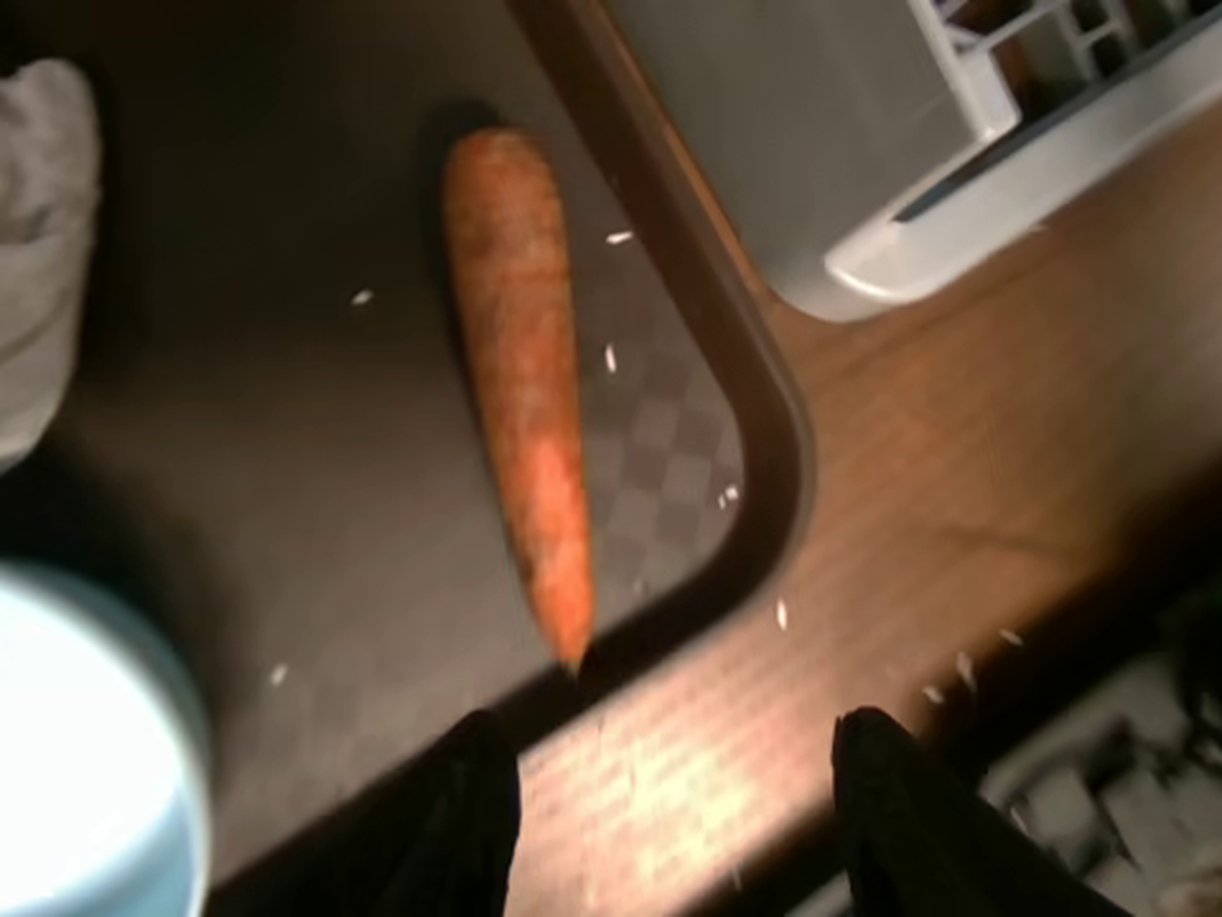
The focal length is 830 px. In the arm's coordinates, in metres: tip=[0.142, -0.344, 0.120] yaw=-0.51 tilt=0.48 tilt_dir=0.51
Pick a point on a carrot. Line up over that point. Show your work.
Carrot: pixel (500, 199)
Going straight down, the gripper lands at: (544, 577)
Gap right in the image ~ -0.012 m
Gap up in the image ~ 0.086 m
Image right, in the arm's axes = (cos(yaw), sin(yaw)) = (cos(-0.51), sin(-0.51)) = (0.873, -0.488)
Image up, in the arm's axes = (-sin(yaw), cos(yaw)) = (0.488, 0.873)
Move = gap right * image right + gap up * image up = -0.012 * (0.873, -0.488) + 0.086 * (0.488, 0.873) = (0.031, 0.081) m
Goal = tip + move = (0.142, -0.344) + (0.031, 0.081) = (0.173, -0.263) m
Length of the move = sqrt(0.031**2 + 0.081**2) = 0.087 m
Lined up to begin with (within 0.02 m)? 0.087 >= 0.02, so no
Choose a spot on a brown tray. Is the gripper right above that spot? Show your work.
Brown tray: pixel (258, 485)
Going straight down, the gripper lands at: (544, 577)
Gap right in the image ~ -0.067 m
Gap up in the image ~ 0.022 m
Image right, in the arm's axes = (cos(yaw), sin(yaw)) = (cos(-0.51), sin(-0.51)) = (0.873, -0.488)
Image up, in the arm's axes = (-sin(yaw), cos(yaw)) = (0.488, 0.873)
Move = gap right * image right + gap up * image up = -0.067 * (0.873, -0.488) + 0.022 * (0.488, 0.873) = (-0.048, 0.052) m
Goal = tip + move = (0.142, -0.344) + (-0.048, 0.052) = (0.094, -0.292) m
Length of the move = sqrt((-0.048)**2 + 0.052**2) = 0.071 m
Lined up (within 0.02 m)? 0.071 >= 0.02, so no
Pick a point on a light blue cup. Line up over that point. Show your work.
Light blue cup: pixel (26, 714)
Going straight down, the gripper lands at: (544, 577)
Gap right in the image ~ -0.116 m
Gap up in the image ~ -0.030 m
Image right, in the arm's axes = (cos(yaw), sin(yaw)) = (cos(-0.51), sin(-0.51)) = (0.873, -0.488)
Image up, in the arm's axes = (-sin(yaw), cos(yaw)) = (0.488, 0.873)
Move = gap right * image right + gap up * image up = -0.116 * (0.873, -0.488) + (-0.030) * (0.488, 0.873) = (-0.116, 0.030) m
Goal = tip + move = (0.142, -0.344) + (-0.116, 0.030) = (0.026, -0.314) m
Length of the move = sqrt((-0.116)**2 + 0.030**2) = 0.120 m
Lined up to begin with (within 0.02 m)? 0.120 >= 0.02, so no
